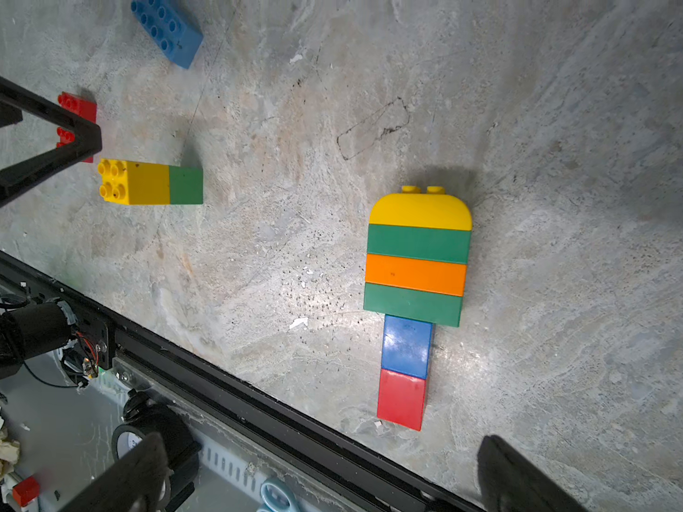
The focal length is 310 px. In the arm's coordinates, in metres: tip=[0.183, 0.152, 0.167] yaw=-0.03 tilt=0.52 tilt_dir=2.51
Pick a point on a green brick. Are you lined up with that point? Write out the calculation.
Green brick: pixel (419, 305)
Going straight down, the gripper lands at: (404, 323)
Offset right in the image ≈ 0.010 m
Offset up in the image ≈ 0.013 m
Image right, in the arm's axes = (cos(yaw), sin(yaw)) = (cos(-0.03), sin(-0.03)) = (1.000, -0.030)
Image up, in the arm's axes = (-sin(yaw), cos(yaw)) = (0.030, 1.000)
Move = offset right × image right + offset up × image up = 0.010 × (1.000, -0.030) + 0.013 × (0.030, 1.000) = (0.010, 0.013) m
Target = tip + move = (0.183, 0.152) + (0.010, 0.013) = (0.193, 0.165) m
Distance to move = √(0.010² + 0.013²) = 0.016 m
Lined up (within 0.02 m)? 0.016 < 0.02, so yes
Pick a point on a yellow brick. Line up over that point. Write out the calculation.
Yellow brick: pixel (133, 181)
Going straight down, the gripper lands at: (404, 323)
Offset right in the image ≈ -0.208 m
Offset up in the image ≈ 0.092 m
Image right, in the arm's axes = (cos(yaw), sin(yaw)) = (cos(-0.03), sin(-0.03)) = (1.000, -0.030)
Image up, in the arm's axes = (-sin(yaw), cos(yaw)) = (0.030, 1.000)
Move = offset right × image right + offset up × image up = -0.208 × (1.000, -0.030) + 0.092 × (0.030, 1.000) = (-0.205, 0.098) m
Target = tip + move = (0.183, 0.152) + (-0.205, 0.098) = (-0.022, 0.250) m
Distance to move = √((-0.205)² + 0.098²) = 0.227 m
Already lined up (within 0.02 m)? 0.227 ≥ 0.02, so no
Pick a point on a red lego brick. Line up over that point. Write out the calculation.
Red lego brick: pixel (400, 392)
Going straight down, the gripper lands at: (404, 323)
Offset right in the image ≈ -0.001 m
Offset up in the image ≈ -0.049 m
Image right, in the arm's axes = (cos(yaw), sin(yaw)) = (cos(-0.03), sin(-0.03)) = (1.000, -0.030)
Image up, in the arm's axes = (-sin(yaw), cos(yaw)) = (0.030, 1.000)
Move = offset right × image right + offset up × image up = -0.001 × (1.000, -0.030) + (-0.049) × (0.030, 1.000) = (-0.002, -0.049) m
Target = tip + move = (0.183, 0.152) + (-0.002, -0.049) = (0.181, 0.103) m
Distance to move = √((-0.002)² + (-0.049)²) = 0.049 m
Already lined up (within 0.02 m)? 0.049 ≥ 0.02, so no
